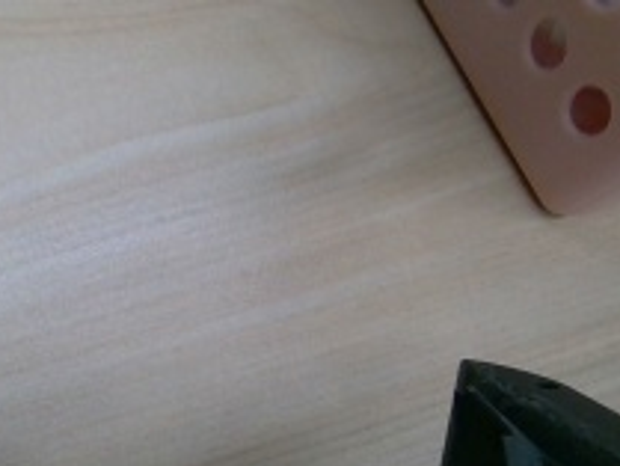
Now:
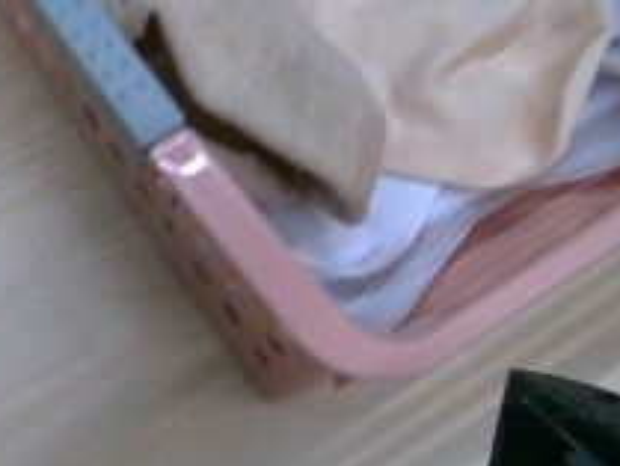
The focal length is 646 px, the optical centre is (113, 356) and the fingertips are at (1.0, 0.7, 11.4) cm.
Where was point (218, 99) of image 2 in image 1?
out of view
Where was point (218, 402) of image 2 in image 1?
[467, 202]
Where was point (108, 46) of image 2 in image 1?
out of view
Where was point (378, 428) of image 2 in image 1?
out of view
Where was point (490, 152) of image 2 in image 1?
out of view
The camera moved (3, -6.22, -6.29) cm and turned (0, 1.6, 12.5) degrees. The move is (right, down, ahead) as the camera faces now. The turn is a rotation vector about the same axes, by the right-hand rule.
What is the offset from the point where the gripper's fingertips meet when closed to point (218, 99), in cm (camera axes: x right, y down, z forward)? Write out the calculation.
In image 1: out of view, so can't triangulate
Estimated depth ≈ 17.1 cm
Right of the camera = (x − centre x) × depth / focal length = (218 − 113) × 17.1 / 646 = 2.8 cm
Down from the camera = (y − centre y) × depth / focal length = (99 − 356) × 17.1 / 646 = -6.8 cm
From the fingertips = (right, down, depth) − fingertips = (2.8, -6.8, 17.1) − (1.0, 0.7, 11.4) = (1.8, -7.5, 5.7) cm
Between the fingers? no
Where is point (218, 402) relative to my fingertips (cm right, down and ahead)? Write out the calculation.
In image 1: (467, 202)
Lens distortion: small
Without the rotation = (467, 202) rotated by (0, -1.6, -12.5) degrees = (403, 134)
Disparity in y = 134 − 402 = -268 px
Pixels from centre = 134 − 356 = -222 px
Depth = (focal length × move down − pixels from centre × move ahead) / disparity = (646 × (-6.22) − (-222) × (-6.29)) / (-268) = (-4018.12 − 1396.38) / (-268) = -5414.5 / (-268) = 20.2 cm
Right of the camera = (x − centre x) × depth / focal length = (218 − 113) × 20.2 / 646 = 3.3 cm
Down from the camera = (y − centre y) × depth / focal length = (402 − 356) × 20.2 / 646 = 1.4 cm
From the fingertips = (right, down, depth) − fingertips = (3.3, 1.4, 20.2) − (1.0, 0.7, 11.4) = (2.3, 0.7, 8.8) cm
Between the fingers? no
